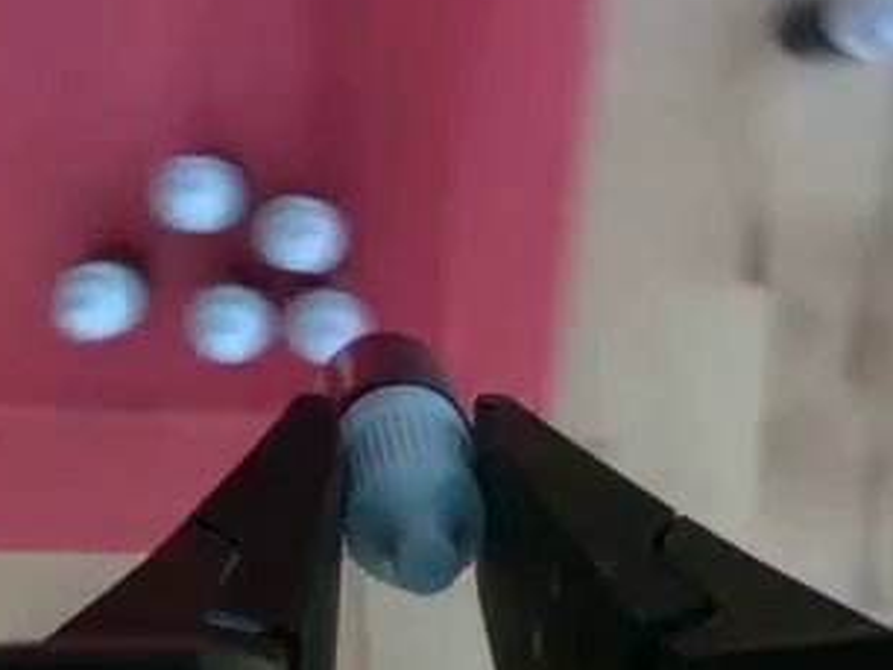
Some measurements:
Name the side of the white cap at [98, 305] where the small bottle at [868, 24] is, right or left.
right
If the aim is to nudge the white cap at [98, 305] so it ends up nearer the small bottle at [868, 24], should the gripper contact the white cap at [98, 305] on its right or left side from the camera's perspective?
left
